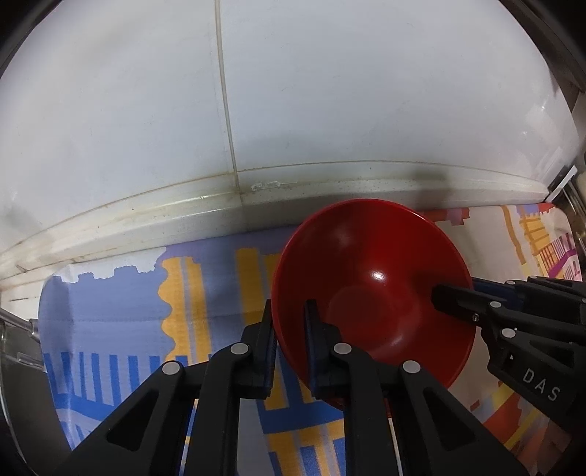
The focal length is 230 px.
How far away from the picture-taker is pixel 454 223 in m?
0.194

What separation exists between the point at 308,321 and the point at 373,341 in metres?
0.071

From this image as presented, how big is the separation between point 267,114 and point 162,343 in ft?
0.555

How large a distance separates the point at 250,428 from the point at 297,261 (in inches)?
4.65

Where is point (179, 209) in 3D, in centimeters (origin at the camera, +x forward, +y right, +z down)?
(14.6, -8.0, -2.8)

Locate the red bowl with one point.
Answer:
(374, 293)

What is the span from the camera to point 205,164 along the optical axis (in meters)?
0.130

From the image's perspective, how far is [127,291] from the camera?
0.145m

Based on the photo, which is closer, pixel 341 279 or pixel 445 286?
pixel 445 286

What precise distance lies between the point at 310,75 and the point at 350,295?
0.141 m

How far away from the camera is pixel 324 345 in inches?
3.18

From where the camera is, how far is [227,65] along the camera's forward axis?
0.258ft

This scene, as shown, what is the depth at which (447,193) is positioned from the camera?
18.6cm

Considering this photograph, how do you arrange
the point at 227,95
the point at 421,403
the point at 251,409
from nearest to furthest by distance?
the point at 421,403
the point at 227,95
the point at 251,409

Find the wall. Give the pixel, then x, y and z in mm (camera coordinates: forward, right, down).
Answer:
[330,110], at (114, 24, -82)

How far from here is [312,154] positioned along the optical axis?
143mm

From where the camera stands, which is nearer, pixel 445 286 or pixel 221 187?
pixel 445 286

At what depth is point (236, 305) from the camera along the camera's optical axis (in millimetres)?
154

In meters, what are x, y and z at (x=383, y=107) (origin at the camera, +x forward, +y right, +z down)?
(0.115, 0.060, -0.091)
